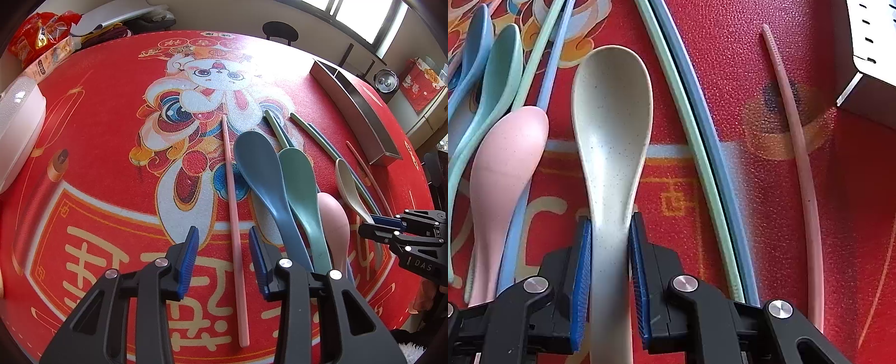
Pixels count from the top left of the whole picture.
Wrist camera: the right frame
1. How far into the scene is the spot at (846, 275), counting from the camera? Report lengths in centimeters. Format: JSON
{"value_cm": 11.9}
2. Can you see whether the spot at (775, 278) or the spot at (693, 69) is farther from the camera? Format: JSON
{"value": "spot at (693, 69)"}
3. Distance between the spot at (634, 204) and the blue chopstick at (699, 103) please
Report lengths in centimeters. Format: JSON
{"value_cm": 5.4}
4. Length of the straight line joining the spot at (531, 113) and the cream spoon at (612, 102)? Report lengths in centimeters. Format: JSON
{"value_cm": 4.2}
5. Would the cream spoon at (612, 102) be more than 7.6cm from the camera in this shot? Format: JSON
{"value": true}
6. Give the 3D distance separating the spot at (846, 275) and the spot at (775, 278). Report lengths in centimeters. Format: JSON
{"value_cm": 3.6}
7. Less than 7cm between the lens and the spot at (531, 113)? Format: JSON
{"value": false}
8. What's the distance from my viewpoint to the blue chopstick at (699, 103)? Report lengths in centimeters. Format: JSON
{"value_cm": 13.8}
